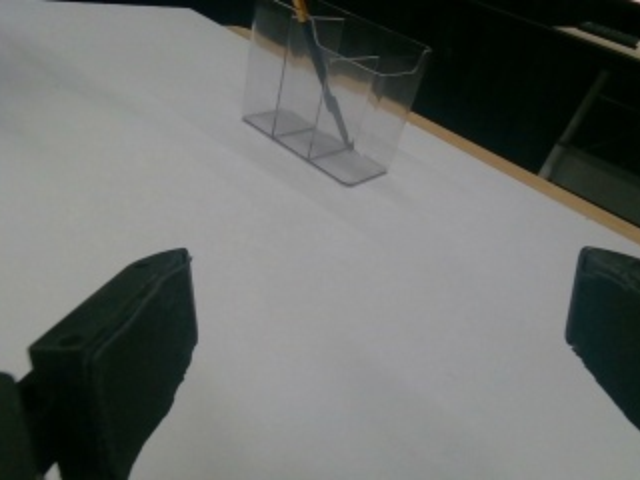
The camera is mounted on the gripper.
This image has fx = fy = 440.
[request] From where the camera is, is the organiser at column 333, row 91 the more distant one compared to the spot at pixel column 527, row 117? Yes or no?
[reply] No.
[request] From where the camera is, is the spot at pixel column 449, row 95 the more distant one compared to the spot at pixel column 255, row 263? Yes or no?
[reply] Yes.
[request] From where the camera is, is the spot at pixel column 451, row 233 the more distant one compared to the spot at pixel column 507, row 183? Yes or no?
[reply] No.
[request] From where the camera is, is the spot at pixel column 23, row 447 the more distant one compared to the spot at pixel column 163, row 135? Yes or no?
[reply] No.
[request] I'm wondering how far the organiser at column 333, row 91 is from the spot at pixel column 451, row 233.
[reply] About 0.131 m.
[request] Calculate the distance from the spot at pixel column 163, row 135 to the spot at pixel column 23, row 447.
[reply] About 0.305 m.
